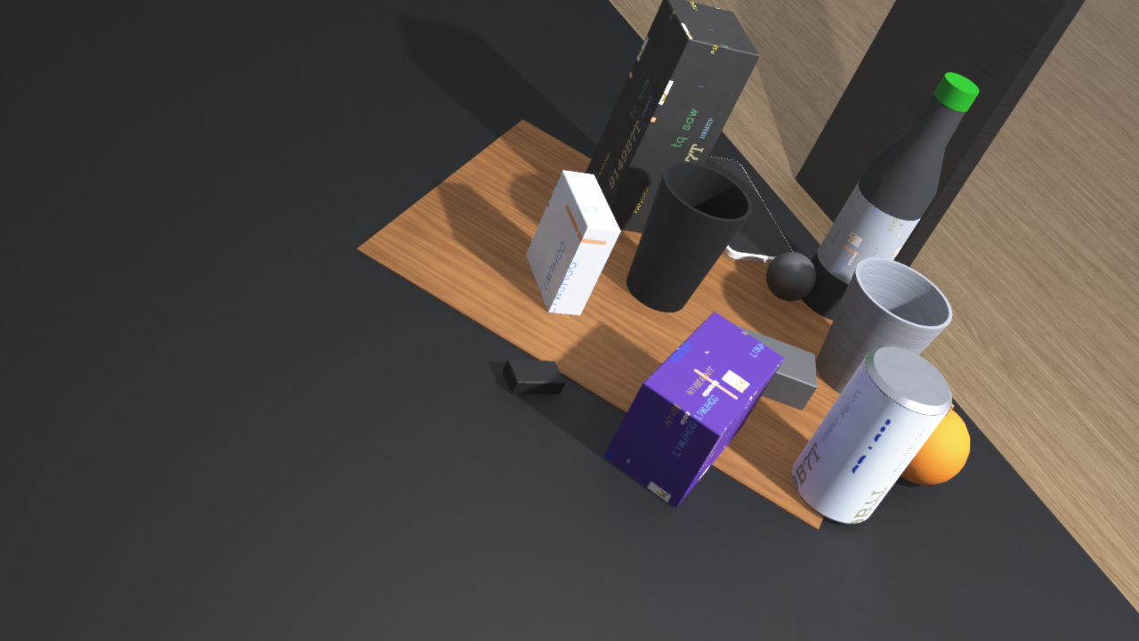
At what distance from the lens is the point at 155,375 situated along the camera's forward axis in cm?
83.2

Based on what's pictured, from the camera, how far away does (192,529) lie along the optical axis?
75.4cm

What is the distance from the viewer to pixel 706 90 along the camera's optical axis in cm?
107.1

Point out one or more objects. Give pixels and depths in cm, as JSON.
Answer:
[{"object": "bottle", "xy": [889, 196], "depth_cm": 109.0}]

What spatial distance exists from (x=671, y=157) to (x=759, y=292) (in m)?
0.15

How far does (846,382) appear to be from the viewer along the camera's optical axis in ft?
3.53

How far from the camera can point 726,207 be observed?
1.07 meters

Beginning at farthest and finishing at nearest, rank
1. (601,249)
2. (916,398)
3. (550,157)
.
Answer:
(550,157)
(601,249)
(916,398)

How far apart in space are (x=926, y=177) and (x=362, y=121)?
47.4 centimetres

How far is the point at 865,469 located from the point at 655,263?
0.24m

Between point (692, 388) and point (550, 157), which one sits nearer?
point (692, 388)

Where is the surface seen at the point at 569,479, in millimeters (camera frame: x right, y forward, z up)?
(0, 896, -107)

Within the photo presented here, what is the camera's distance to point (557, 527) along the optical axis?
2.816 ft

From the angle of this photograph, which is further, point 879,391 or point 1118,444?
point 1118,444

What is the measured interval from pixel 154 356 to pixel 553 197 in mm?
336

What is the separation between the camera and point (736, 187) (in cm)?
106.3

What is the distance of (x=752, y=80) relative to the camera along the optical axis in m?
3.06

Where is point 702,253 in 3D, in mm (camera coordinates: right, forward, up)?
(104, 1037, 52)
